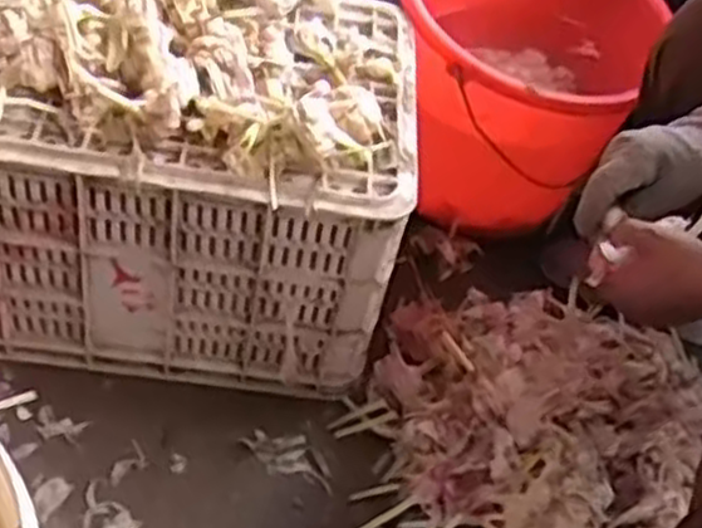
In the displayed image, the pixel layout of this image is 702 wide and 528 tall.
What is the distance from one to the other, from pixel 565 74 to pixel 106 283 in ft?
2.154

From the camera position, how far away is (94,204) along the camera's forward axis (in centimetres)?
86.3

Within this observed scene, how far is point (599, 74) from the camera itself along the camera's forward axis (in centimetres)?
120.3

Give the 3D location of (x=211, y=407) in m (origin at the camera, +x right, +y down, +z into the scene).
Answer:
(-0.152, 0.157, 1.028)

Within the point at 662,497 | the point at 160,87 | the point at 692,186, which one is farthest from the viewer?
the point at 662,497

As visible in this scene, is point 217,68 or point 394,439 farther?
point 394,439

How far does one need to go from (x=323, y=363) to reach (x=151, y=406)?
0.192 metres

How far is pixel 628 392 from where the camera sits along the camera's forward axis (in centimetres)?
102.0

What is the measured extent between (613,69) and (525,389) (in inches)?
18.09

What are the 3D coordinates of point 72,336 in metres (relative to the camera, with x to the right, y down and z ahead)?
(-0.292, 0.076, 0.993)

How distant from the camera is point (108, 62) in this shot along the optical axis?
0.876 metres

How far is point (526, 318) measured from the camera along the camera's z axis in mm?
1100

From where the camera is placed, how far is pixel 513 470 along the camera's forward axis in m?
0.936

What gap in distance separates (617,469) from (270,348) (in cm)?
38.7

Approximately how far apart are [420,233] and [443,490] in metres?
0.372

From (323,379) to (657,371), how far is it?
1.251 ft

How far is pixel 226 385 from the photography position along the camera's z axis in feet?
3.365

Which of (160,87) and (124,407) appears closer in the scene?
(160,87)

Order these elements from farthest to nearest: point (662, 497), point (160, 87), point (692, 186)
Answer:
point (662, 497) > point (160, 87) > point (692, 186)

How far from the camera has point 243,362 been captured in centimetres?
101.8

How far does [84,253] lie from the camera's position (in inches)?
35.79

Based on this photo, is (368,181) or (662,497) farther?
(662,497)

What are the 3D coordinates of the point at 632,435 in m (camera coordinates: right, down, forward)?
(0.303, 0.185, 1.004)
